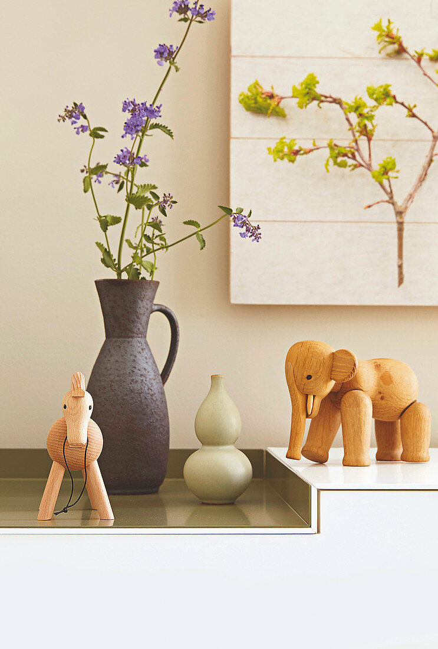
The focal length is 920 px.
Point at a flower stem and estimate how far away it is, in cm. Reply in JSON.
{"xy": [140, 147], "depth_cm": 95.7}
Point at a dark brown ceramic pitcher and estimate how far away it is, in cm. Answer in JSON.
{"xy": [132, 389], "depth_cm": 90.2}
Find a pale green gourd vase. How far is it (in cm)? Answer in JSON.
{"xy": [217, 449], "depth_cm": 87.5}
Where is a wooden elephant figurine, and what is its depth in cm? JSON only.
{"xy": [354, 406], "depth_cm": 86.5}
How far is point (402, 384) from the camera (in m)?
0.891
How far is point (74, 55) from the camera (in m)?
1.076
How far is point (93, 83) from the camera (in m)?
1.077
